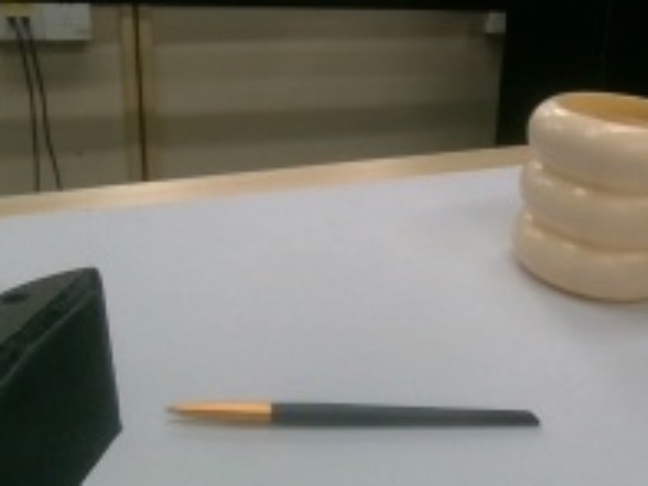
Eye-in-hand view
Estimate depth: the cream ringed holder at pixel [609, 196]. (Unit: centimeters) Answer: Depth: 36.3 centimeters.
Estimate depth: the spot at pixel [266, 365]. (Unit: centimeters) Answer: Depth: 32.3 centimeters.
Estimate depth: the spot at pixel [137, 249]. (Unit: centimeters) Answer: Depth: 42.4 centimeters.
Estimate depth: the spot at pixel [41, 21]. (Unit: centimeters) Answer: Depth: 140.2 centimeters.
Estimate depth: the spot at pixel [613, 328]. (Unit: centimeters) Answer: Depth: 36.2 centimeters.
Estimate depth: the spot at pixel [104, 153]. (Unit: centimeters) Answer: Depth: 156.7 centimeters.
